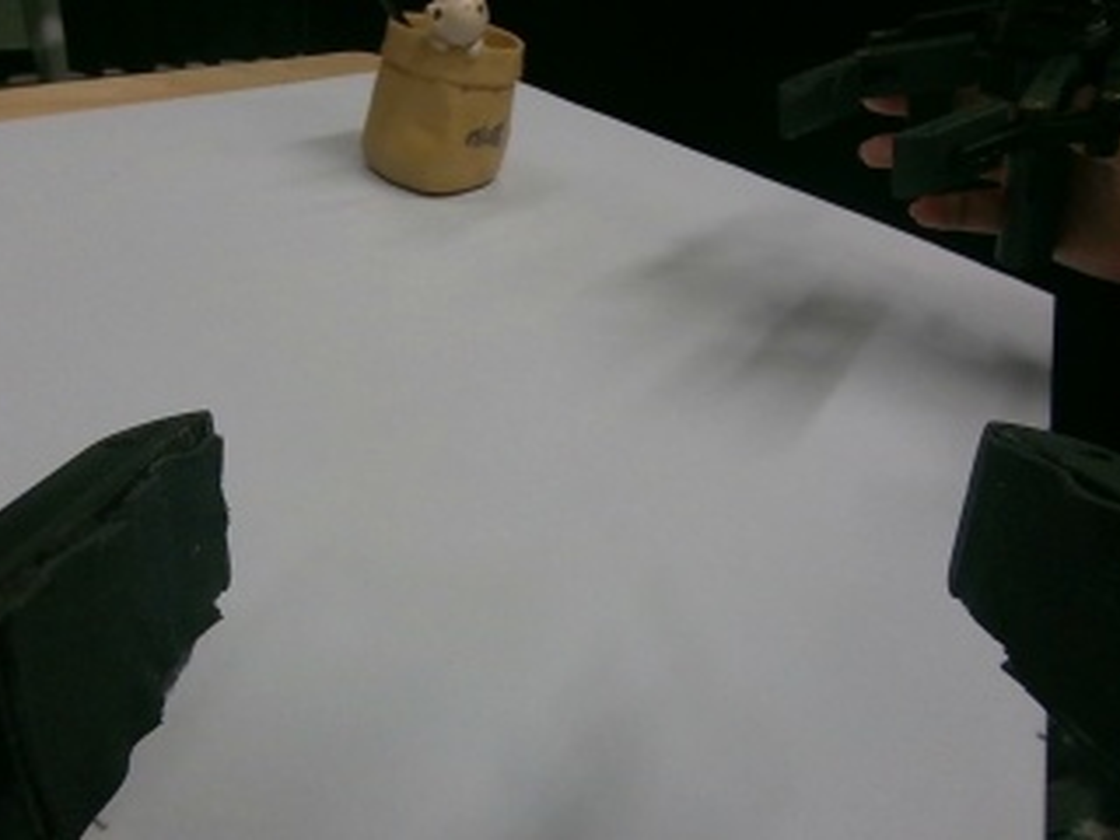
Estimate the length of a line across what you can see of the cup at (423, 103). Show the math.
Physical size ≈ 7.5 cm
Edges: (371, 95), (509, 118)
Size in the image = √((509 − 371)² + (118 − 95)²) = 140 px
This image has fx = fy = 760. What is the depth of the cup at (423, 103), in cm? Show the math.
Depth = focal length × physical size / size in the image = 760 × 7.5 / 140 = 40.7 cm
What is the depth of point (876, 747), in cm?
19.9
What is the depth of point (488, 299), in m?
0.341
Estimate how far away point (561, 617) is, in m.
0.210
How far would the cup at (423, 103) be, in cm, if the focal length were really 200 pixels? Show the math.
Depth = focal length × physical size / size in the image = 200 × 7.5 / 140 = 10.7 cm
